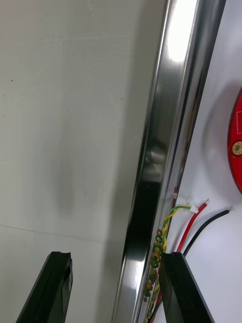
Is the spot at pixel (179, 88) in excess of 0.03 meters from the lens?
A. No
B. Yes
B.
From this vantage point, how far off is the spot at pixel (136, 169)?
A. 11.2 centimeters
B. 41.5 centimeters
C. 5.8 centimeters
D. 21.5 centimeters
A.
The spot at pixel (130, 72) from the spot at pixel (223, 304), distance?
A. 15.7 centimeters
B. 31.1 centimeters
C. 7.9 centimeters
A.
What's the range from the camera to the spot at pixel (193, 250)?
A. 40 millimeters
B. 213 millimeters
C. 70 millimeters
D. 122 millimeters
D.
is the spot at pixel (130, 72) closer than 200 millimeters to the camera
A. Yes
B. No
A.
